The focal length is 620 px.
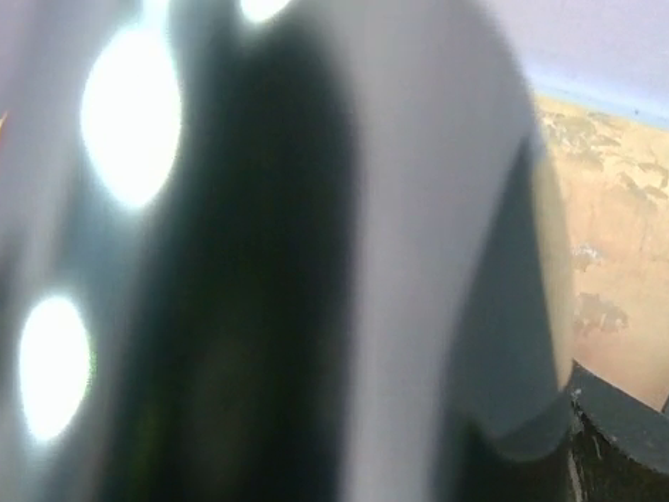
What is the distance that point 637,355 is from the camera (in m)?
0.376

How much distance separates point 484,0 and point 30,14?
1.518 feet

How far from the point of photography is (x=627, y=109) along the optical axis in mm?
503

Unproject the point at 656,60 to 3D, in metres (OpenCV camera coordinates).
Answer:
(0.263, -0.156, 0.474)

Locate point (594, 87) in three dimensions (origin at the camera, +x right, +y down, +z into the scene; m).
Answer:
(0.229, -0.145, 0.521)

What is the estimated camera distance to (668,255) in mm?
410

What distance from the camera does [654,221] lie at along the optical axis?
0.429 meters

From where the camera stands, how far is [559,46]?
52.0cm

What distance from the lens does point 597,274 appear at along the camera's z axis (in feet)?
1.366

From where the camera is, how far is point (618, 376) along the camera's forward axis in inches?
14.62

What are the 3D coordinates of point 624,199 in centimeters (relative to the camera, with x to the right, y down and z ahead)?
(22.2, -4.0, 44.7)

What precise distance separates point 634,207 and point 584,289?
8.4 centimetres

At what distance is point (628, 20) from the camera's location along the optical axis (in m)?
0.466

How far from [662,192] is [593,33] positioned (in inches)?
5.89

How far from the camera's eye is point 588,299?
0.407 meters
